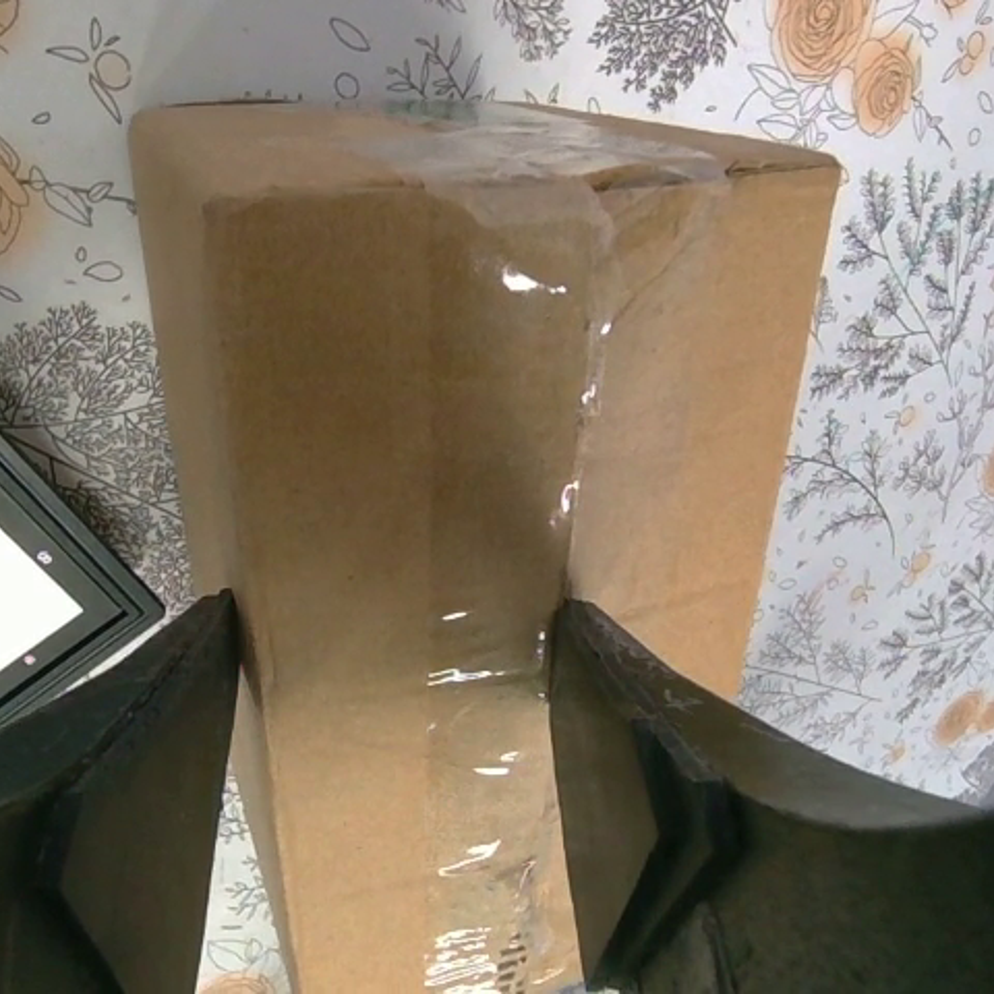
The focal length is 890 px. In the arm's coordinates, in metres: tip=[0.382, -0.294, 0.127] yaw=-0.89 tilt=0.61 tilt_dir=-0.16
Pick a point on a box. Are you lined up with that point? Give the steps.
Box: pixel (483, 290)
Spot straight below the gripper: (405, 618)
Gap right in the image ≈ 0.004 m
Gap up in the image ≈ 0.059 m
Image right, in the arm's axes = (cos(yaw), sin(yaw)) = (cos(-0.89), sin(-0.89)) = (0.629, -0.777)
Image up, in the arm's axes = (-sin(yaw), cos(yaw)) = (0.777, 0.629)
Move = gap right × image right + gap up × image up = 0.004 × (0.629, -0.777) + 0.059 × (0.777, 0.629) = (0.048, 0.034) m
New position = tip + move = (0.382, -0.294) + (0.048, 0.034) = (0.430, -0.260) m
Length of the move = √(0.048² + 0.034²) = 0.059 m
Lined up (within 0.02 m)? 0.059 ≥ 0.02, so no
